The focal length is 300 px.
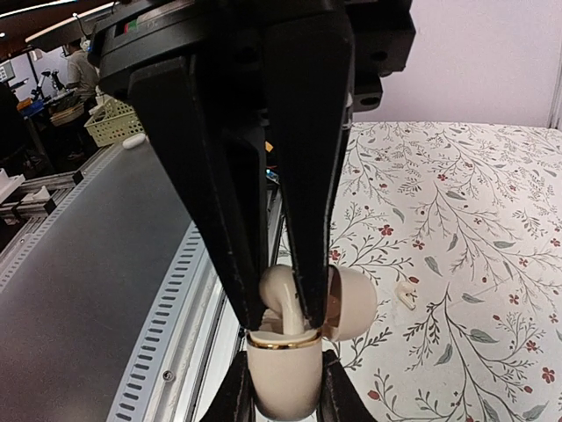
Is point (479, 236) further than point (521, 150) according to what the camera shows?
No

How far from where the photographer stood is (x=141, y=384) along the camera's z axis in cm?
23.2

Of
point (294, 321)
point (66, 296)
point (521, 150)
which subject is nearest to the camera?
point (294, 321)

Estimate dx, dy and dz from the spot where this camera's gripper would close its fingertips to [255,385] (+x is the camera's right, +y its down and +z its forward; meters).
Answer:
(-0.008, -0.004, -0.022)

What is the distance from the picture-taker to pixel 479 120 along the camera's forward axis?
0.633m

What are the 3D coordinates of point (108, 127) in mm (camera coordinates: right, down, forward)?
(-503, -235, 748)

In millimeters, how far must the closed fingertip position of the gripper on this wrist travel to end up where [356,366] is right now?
173

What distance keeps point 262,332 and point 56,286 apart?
1.414 feet

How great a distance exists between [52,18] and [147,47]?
187.33 inches

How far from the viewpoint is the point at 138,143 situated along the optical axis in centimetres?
70.4

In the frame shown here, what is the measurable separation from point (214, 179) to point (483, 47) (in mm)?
761

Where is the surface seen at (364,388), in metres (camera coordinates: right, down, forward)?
(0.069, 0.150, 0.213)

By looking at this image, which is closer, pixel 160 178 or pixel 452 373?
pixel 452 373

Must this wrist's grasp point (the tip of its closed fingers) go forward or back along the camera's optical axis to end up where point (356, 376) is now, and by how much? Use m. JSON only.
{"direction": "forward", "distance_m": 0.129}

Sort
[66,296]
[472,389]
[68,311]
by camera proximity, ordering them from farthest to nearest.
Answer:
[66,296], [68,311], [472,389]

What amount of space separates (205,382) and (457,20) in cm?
78.7

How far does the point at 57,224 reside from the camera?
47.5cm

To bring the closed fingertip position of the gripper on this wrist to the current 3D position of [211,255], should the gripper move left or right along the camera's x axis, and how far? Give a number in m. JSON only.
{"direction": "left", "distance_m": 0.020}

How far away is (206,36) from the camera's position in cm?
6.0

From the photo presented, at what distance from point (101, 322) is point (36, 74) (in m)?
3.912

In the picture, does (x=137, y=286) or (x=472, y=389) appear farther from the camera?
(x=137, y=286)

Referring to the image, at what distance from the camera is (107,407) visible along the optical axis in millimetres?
211

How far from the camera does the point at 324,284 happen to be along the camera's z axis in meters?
0.074

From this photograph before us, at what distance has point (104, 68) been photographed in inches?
2.63

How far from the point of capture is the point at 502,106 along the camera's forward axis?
1.960 feet

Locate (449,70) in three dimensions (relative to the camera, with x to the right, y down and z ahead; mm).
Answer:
(392, -323, 575)
